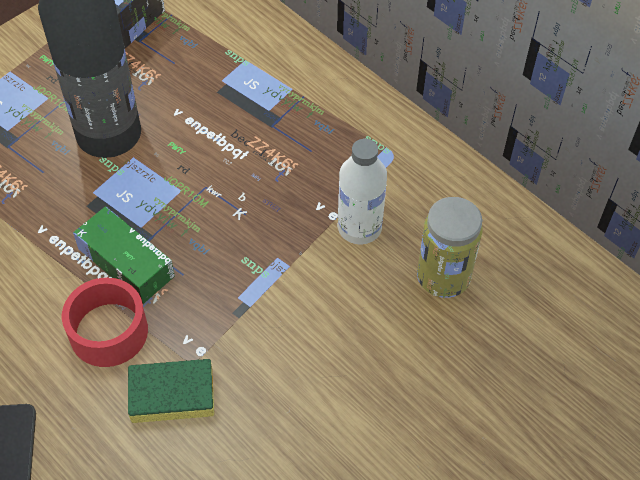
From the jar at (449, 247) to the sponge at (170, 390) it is 1 foot.
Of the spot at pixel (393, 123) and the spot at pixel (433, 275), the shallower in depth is the spot at pixel (433, 275).
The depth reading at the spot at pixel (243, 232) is 4 feet.
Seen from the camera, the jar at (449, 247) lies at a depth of 4 feet.
